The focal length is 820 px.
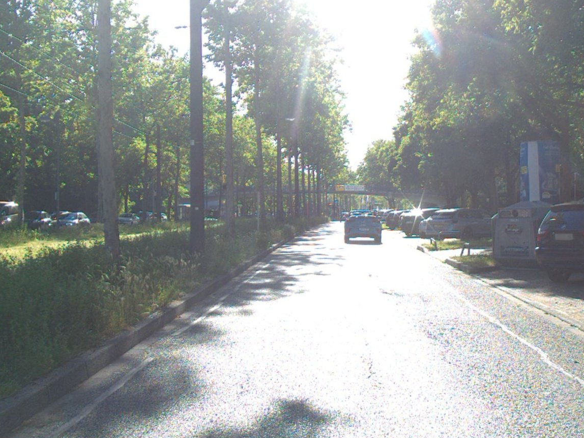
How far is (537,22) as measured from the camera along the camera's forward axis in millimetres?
23520

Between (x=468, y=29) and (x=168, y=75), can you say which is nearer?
(x=468, y=29)

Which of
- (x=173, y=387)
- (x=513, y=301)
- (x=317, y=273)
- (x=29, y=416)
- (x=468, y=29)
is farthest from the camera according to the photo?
(x=468, y=29)

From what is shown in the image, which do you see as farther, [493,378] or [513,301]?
[513,301]

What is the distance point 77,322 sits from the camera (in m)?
8.46

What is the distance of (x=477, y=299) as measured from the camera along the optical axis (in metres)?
14.4

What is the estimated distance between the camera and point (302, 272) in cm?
2070

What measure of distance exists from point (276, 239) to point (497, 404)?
27900 mm

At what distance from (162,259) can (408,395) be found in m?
8.89

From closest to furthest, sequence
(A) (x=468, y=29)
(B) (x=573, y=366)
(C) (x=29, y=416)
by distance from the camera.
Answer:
(C) (x=29, y=416) < (B) (x=573, y=366) < (A) (x=468, y=29)

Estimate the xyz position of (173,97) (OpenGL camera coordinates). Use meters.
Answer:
(-8.98, 8.84, -63.47)

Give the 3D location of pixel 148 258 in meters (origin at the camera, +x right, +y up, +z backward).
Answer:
(-2.58, -0.68, -15.10)

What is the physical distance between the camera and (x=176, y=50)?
210ft

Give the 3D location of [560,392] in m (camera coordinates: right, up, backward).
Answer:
(2.33, -1.44, -6.99)

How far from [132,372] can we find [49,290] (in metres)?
1.53

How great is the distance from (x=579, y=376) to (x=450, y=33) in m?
33.4

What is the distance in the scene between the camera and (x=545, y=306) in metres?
13.2

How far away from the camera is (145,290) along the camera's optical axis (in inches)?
463

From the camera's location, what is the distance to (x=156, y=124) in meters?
63.8

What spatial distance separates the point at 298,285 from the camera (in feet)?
55.8

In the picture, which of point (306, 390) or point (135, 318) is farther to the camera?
point (135, 318)

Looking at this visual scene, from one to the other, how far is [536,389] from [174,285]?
8162 millimetres

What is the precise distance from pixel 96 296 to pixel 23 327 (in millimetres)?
2834
